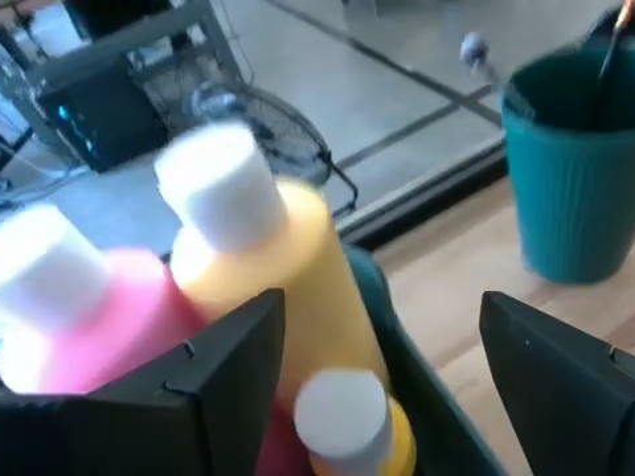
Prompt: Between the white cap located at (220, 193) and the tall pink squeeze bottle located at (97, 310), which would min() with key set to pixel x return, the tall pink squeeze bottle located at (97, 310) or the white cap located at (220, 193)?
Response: the tall pink squeeze bottle

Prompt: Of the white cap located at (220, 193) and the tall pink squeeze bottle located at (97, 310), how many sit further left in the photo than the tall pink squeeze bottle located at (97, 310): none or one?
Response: none

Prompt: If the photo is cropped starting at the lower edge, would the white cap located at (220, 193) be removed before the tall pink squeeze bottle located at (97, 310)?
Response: no

